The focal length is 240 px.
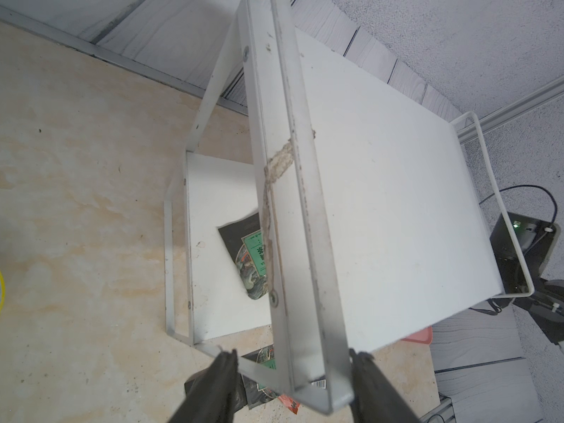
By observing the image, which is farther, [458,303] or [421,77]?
[421,77]

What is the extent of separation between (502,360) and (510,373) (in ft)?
0.098

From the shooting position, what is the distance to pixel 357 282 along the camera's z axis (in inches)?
4.92

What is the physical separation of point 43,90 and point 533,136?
1.034 meters

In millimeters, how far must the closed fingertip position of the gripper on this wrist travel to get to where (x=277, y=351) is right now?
12

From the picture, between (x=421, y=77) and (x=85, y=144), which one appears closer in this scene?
(x=85, y=144)

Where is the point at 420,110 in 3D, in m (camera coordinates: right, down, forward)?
(0.141, -0.095, 0.244)

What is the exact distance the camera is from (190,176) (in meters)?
0.274

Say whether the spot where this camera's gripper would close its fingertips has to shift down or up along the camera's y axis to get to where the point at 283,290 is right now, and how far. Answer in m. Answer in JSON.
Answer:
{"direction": "up", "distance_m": 0.022}

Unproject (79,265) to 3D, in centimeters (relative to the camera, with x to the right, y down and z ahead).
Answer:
(-27.5, 6.9, 32.2)

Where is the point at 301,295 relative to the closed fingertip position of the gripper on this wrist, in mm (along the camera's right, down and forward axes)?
(7, -19, 14)

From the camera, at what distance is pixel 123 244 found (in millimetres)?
356

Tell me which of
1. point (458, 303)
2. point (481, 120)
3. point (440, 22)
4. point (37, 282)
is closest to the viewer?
point (458, 303)

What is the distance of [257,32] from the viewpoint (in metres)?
0.138

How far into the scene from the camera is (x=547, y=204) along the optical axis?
579 mm

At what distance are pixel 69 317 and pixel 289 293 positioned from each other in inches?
13.84

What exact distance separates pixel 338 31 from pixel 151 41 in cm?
32.3

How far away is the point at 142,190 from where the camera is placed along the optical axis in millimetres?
391

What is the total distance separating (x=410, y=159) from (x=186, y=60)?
1.410 ft

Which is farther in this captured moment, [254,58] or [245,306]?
[245,306]

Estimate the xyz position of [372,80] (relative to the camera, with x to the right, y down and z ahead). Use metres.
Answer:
(0.076, -0.102, 0.202)

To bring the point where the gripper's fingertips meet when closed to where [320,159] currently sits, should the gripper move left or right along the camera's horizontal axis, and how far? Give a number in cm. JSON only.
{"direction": "right", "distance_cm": 2.1}

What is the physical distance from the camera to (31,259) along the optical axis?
29.9cm

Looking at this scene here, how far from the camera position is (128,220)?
36.8cm

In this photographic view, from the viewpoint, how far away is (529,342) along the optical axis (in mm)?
563

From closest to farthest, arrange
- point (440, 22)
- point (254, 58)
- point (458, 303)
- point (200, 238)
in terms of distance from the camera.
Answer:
point (254, 58) → point (458, 303) → point (200, 238) → point (440, 22)

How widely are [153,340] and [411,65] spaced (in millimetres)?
690
